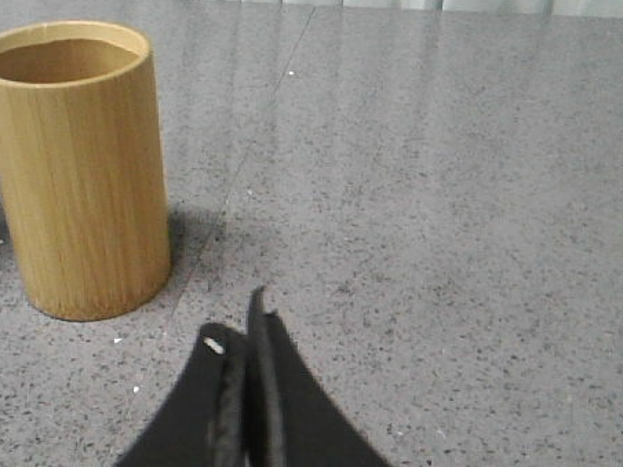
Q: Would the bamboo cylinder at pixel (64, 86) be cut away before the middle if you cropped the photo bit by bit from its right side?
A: no
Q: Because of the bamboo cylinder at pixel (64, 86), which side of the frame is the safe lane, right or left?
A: right
